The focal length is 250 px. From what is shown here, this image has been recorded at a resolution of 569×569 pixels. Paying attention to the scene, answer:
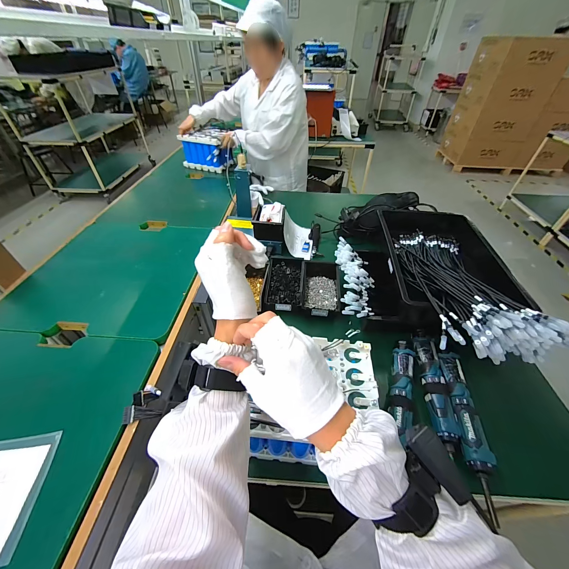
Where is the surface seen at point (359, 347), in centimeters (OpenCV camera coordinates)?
(14.2, 11.9, 48.1)

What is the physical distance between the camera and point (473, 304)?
50.9 cm

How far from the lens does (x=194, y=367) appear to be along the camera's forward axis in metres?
0.292

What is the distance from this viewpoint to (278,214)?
88.1 centimetres

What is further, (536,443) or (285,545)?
(536,443)

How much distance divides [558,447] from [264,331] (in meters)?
0.684

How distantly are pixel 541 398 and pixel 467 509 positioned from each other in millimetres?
490

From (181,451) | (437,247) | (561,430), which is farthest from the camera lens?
(437,247)

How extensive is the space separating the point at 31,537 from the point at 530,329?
0.858 metres

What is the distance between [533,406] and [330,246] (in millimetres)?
695

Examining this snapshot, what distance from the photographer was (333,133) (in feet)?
6.524

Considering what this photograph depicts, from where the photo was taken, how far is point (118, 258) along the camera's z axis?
815 mm

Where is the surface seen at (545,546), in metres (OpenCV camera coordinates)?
(1.170, 1.173, 1.134)

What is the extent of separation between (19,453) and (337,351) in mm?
610

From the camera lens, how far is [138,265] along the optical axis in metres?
0.802

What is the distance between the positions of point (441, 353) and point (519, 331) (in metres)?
0.186

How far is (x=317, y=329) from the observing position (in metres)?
0.698

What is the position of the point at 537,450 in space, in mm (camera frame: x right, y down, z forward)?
(527, 345, 527)

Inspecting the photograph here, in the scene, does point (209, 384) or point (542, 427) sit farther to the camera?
point (542, 427)

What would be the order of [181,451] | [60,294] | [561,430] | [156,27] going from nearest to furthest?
[181,451]
[561,430]
[60,294]
[156,27]

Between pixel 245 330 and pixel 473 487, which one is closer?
pixel 245 330

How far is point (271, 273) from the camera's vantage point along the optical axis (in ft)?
2.462

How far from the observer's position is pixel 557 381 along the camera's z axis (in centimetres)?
142.9
